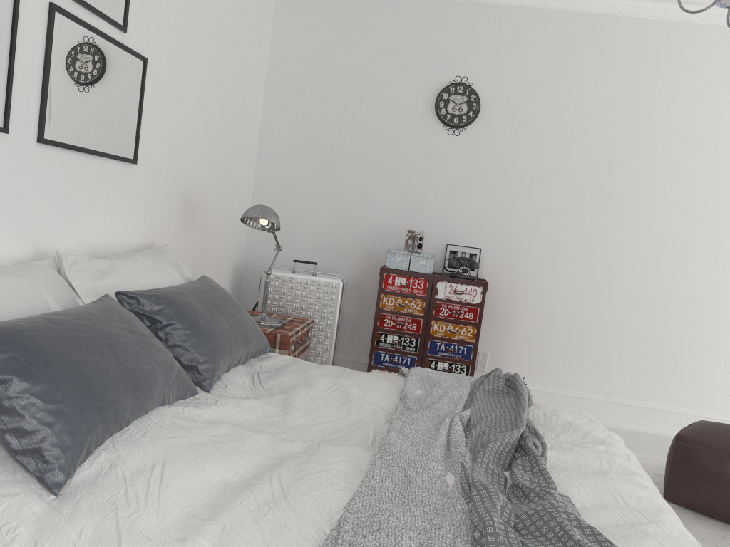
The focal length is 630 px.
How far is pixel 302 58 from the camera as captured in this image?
4692mm

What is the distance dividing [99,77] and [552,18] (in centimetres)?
323

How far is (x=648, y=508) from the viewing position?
185 centimetres

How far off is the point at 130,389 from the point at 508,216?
3397mm

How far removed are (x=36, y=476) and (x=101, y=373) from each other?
1.06 feet

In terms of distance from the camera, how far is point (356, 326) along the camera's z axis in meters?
4.78

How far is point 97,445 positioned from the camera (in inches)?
61.5

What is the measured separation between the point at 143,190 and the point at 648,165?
3.39 m

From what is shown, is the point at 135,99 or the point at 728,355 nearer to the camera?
the point at 135,99

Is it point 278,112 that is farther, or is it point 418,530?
point 278,112

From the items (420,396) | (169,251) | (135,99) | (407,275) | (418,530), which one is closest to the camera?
(418,530)

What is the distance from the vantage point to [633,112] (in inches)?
175

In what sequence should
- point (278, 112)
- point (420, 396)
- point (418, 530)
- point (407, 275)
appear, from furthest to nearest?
point (278, 112) > point (407, 275) > point (420, 396) > point (418, 530)

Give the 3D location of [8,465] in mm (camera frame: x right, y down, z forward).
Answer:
(-820, 441, 1452)

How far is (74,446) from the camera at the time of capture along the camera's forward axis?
1.46 metres

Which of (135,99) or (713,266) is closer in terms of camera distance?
(135,99)

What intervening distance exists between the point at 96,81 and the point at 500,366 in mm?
3317

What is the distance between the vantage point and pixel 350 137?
469 cm

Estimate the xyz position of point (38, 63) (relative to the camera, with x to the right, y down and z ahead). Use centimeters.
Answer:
(-113, -73, 218)

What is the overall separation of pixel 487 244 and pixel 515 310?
53cm

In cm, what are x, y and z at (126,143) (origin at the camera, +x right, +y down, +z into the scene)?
(-107, -58, 284)

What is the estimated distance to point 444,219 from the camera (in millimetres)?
4650

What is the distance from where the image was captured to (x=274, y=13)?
4.69 meters
